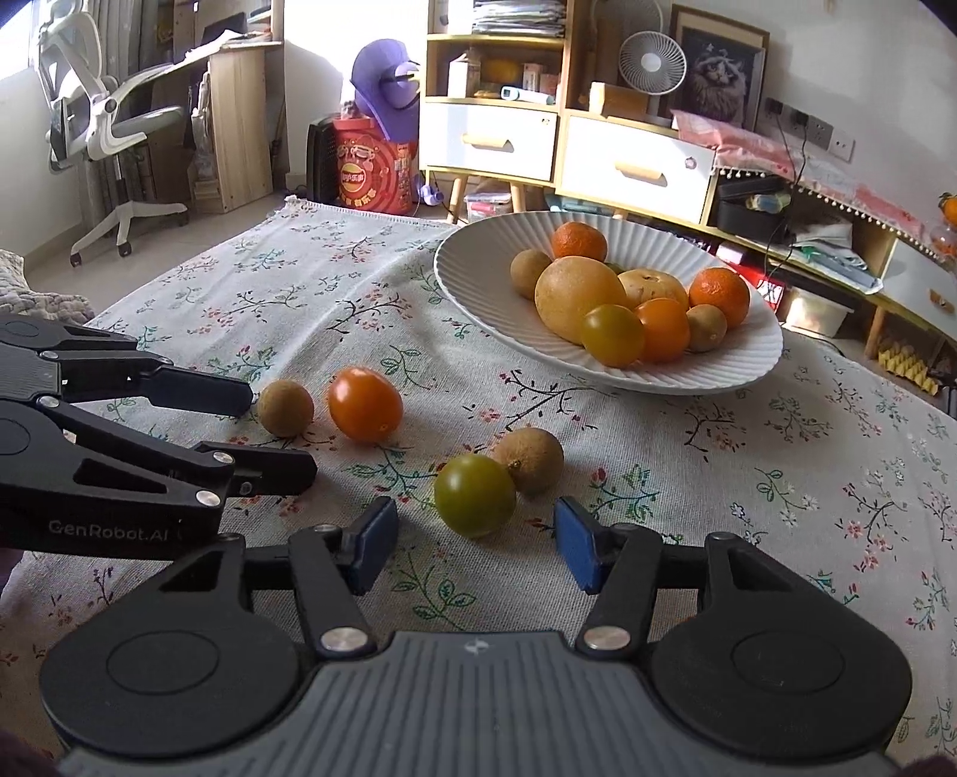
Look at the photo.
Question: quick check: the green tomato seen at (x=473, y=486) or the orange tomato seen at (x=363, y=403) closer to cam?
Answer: I'd say the green tomato.

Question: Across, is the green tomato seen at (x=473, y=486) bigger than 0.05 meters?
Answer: no

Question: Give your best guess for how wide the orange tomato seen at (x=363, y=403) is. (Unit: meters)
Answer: Looks like 0.034 meters.

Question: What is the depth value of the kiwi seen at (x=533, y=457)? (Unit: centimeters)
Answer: Depth: 15.9 centimeters.

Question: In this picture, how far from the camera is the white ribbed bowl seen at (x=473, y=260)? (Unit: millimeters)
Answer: About 260 millimeters from the camera.

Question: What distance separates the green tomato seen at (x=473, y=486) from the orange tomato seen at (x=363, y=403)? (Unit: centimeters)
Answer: approx 6.0 centimeters

